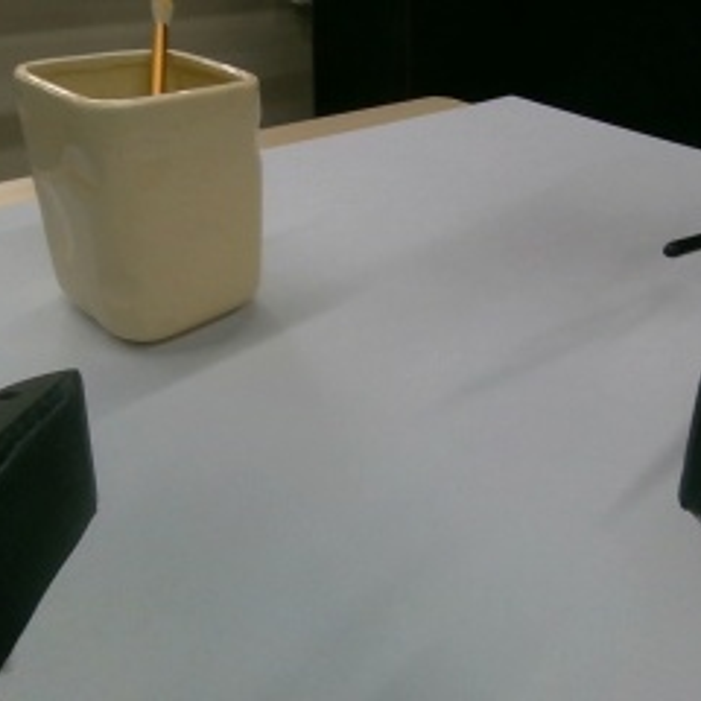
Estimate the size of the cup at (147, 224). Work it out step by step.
Real span ≈ 13.6 cm
Endpoints: (134, 54), (156, 339)
Apparent span = √((156 − 134)² + (339 − 54)²) = 286 px
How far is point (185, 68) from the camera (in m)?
0.296
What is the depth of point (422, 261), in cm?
37.4
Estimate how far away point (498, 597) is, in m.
0.194
